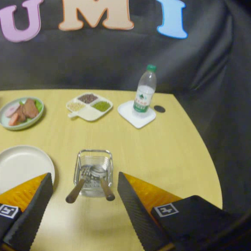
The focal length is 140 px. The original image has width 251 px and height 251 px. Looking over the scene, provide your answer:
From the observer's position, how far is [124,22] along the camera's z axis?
0.448m

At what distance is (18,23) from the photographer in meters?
0.347

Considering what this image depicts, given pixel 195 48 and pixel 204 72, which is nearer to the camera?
pixel 195 48

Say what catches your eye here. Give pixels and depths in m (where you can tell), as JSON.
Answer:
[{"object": "water bottle", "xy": [145, 92]}, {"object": "wooden table", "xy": [155, 162], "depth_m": 0.414}, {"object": "small white square", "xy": [131, 116], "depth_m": 0.547}, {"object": "fork", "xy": [80, 184]}, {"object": "green plate", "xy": [2, 120], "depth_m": 0.418}, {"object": "wire holder", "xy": [92, 172]}]

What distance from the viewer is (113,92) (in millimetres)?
684

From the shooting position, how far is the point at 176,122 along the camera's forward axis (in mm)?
564

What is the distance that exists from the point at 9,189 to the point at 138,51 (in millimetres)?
760

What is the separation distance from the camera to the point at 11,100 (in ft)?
1.751

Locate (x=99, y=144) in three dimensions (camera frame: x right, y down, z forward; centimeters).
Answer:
(-7.9, 6.8, 44.0)

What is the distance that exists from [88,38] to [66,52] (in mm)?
129

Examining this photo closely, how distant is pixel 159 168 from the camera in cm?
40.0

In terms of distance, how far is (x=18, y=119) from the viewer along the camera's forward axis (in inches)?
16.57

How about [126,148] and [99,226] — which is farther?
[126,148]

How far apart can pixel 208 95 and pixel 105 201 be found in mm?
750

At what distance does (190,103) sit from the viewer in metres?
0.763

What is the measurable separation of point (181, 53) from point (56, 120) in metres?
0.659

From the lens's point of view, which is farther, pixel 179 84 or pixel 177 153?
pixel 179 84

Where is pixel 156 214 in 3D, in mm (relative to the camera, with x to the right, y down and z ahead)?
(25, 64, 72)
